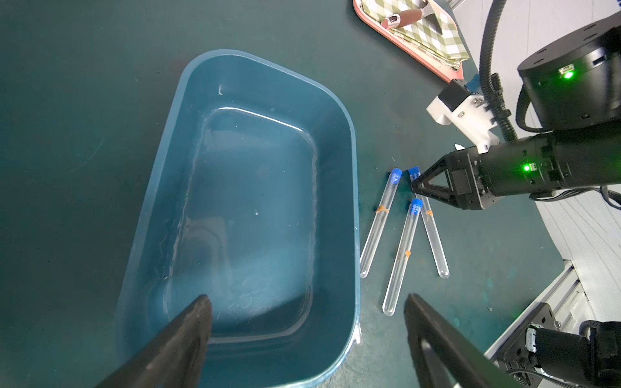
lens-to-tubes at column 401, row 255 distance (centimetres)	29
pixel column 536, row 360 camera depth (centimetres)	33
pixel column 412, row 239 z distance from camera (centimetres)	31
real distance the tubes at column 401, row 255 to pixel column 265, row 80 (centimetres)	26
measured depth of pixel column 344, row 324 (centimetres)	18
pixel column 418, row 334-pixel column 267, row 330 closer to camera	pixel column 418, row 334
